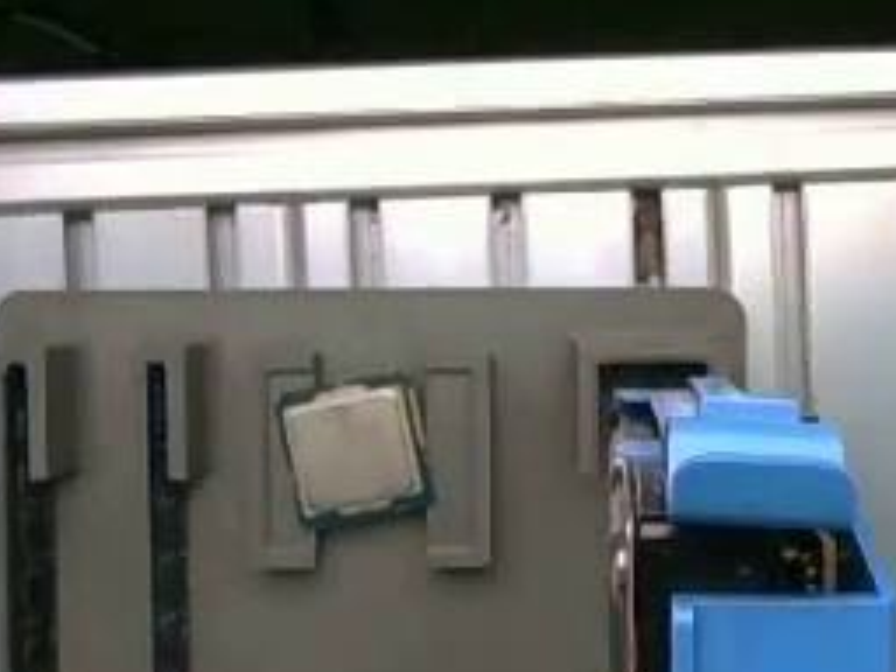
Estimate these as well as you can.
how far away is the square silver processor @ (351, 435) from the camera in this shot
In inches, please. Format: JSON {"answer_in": 14.6}
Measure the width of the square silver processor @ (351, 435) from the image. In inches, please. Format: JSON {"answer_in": 1.4}
